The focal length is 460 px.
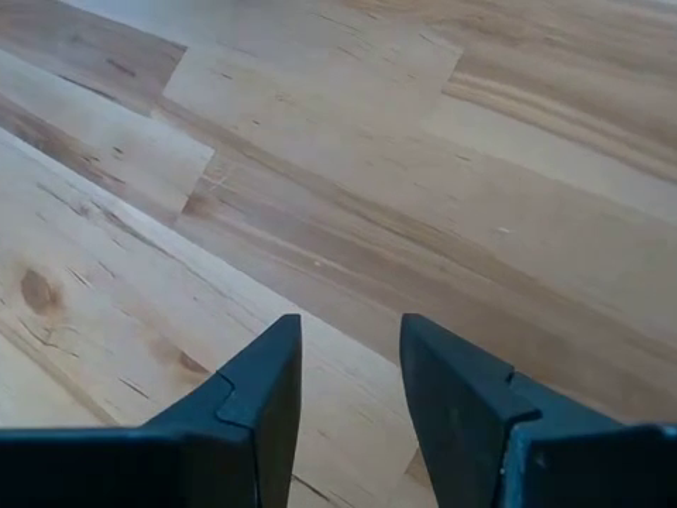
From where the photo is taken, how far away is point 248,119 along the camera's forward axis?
220 millimetres

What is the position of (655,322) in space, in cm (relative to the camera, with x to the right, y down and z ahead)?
(10.4, 2.2, 15.5)

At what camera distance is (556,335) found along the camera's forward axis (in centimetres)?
16.2

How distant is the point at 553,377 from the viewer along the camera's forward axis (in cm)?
15.9

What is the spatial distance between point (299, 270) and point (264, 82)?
0.315 ft

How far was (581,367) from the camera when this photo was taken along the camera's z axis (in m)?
0.158

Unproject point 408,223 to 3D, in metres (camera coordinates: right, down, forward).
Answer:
(0.028, -0.012, 0.186)

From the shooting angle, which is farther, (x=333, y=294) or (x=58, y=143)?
(x=58, y=143)

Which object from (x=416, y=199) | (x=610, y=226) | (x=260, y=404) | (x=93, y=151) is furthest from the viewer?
(x=93, y=151)

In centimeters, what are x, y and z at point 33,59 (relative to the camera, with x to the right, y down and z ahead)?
(-19.4, -12.3, 27.9)

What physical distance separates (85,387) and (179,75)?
16.6 cm

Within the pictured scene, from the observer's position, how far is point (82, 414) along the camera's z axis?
0.212 m

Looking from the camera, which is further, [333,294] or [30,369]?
[30,369]

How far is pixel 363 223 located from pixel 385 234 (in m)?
0.011

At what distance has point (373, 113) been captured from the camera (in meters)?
0.201

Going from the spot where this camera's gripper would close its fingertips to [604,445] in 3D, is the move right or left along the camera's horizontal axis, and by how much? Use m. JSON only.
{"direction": "right", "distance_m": 0.020}

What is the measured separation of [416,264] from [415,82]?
3.12 inches

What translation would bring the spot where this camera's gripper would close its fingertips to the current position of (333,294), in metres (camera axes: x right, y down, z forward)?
(-0.007, -0.002, 0.079)

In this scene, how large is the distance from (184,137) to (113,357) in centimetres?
11.4

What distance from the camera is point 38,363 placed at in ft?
0.741

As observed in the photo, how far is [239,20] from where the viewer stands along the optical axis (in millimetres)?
235

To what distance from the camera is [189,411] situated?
2.40 inches

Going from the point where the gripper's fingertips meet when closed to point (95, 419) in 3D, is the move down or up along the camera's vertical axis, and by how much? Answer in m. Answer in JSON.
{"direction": "down", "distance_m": 0.059}

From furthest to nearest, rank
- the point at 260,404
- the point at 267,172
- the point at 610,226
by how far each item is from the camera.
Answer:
1. the point at 267,172
2. the point at 610,226
3. the point at 260,404

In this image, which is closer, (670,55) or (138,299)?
(670,55)

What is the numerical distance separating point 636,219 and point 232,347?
0.162 metres

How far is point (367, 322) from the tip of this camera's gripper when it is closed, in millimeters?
73
